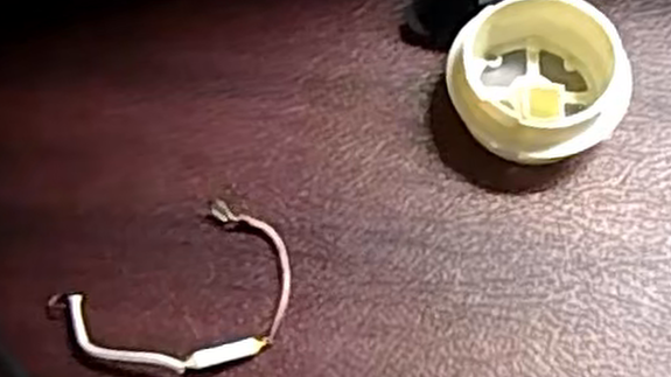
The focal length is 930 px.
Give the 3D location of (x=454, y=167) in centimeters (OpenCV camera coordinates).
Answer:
(3.3, -0.6, 25.7)

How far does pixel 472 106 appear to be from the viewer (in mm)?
242

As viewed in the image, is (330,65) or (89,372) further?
(330,65)

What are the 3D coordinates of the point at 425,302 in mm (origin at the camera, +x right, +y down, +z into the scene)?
(23, 30, 240)

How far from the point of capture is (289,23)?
279 mm

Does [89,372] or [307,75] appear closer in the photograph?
[89,372]

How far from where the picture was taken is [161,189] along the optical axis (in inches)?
10.07

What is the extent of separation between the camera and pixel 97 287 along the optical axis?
24.4 cm

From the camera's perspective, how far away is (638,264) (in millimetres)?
241

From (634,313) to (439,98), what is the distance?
0.259 ft

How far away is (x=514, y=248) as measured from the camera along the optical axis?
24.5 centimetres

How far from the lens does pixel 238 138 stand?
0.262 m

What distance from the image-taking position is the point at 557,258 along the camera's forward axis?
0.243m

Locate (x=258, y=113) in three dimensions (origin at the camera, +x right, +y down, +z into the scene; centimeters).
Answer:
(-2.2, -2.1, 26.5)

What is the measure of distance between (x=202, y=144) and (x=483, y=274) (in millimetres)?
86

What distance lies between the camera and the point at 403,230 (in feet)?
0.816

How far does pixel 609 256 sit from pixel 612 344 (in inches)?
0.94

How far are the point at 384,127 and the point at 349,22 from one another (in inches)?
1.43

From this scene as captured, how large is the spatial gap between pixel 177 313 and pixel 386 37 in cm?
10.0

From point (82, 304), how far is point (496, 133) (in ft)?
0.379
